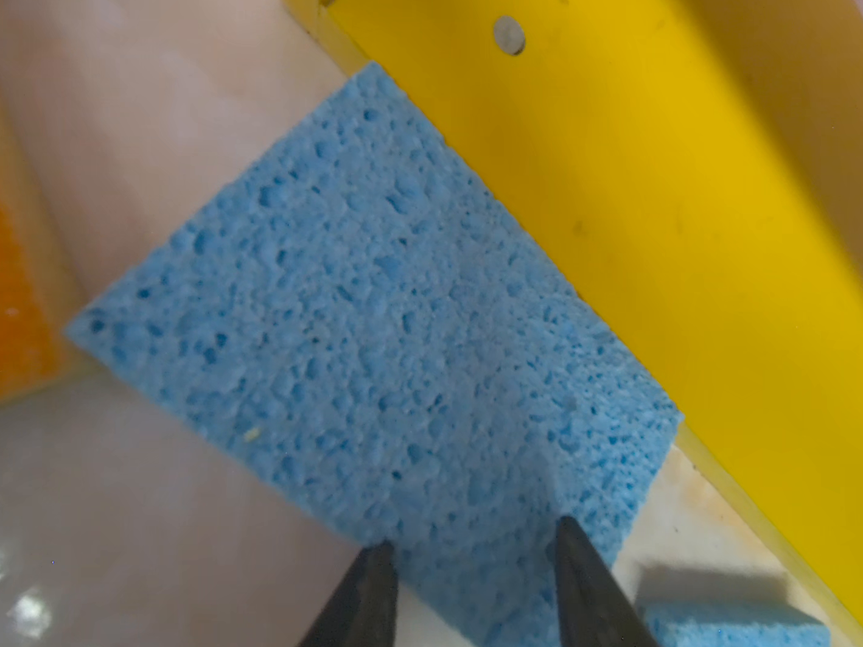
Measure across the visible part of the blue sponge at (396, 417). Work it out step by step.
Physical span: about 7.4 cm
Edges: (299, 505), (559, 272)
Span in pixels = sqrt((559 - 299)^2 + (505 - 272)^2) = 349 px
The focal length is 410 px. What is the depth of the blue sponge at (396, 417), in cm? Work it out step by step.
Distance = focal length * physical span / span in pixels = 410 * 7.4 / 349 = 8.7 cm
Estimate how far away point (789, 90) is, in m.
0.155
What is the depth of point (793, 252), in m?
0.148
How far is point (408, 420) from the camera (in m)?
0.087
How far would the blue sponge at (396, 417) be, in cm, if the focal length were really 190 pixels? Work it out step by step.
Distance = focal length * physical span / span in pixels = 190 * 7.4 / 349 = 4.0 cm
